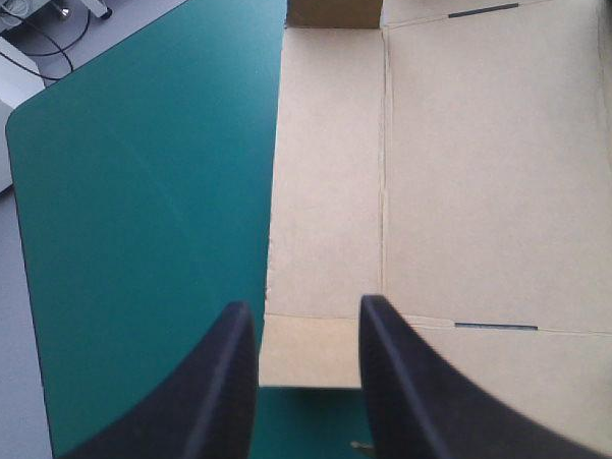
Can you tell how far the surface at (476, 74) is from the camera (metres)? Number only.
Answer: 0.329
Say which is nearer to the lens: the surface at (74, 135) or the surface at (538, 38).
Answer: surface at (538, 38)
What's the spatial distance between the surface at (538, 38) and the surface at (476, 74) (metres)? Number only.
Answer: 0.043
How far from the camera would you say the surface at (271, 49) is (metres)? Number only.
Answer: 0.549
By what amount is the surface at (16, 126) deeper than the surface at (145, 351) (metres)? Number only.
Answer: 0.156
Report the depth value at the surface at (198, 222). Give it in metres. Number only.
Answer: 0.511
